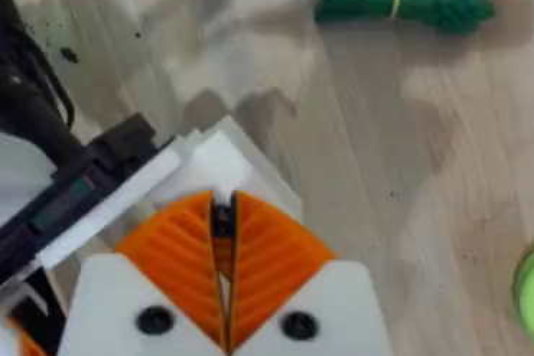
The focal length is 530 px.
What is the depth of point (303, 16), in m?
0.343
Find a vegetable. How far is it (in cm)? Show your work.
Pixel: (403, 2)
Edge pixels: (316, 3), (494, 5)
Size in the image = √((494 - 316)² + (5 - 3)²) = 178 px
Physical size ≈ 10.0 cm
Distance = focal length · physical size / size in the image = 530 · 10.0 / 178 = 29.8 cm
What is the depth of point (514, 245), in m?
0.358
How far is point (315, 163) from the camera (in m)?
0.369
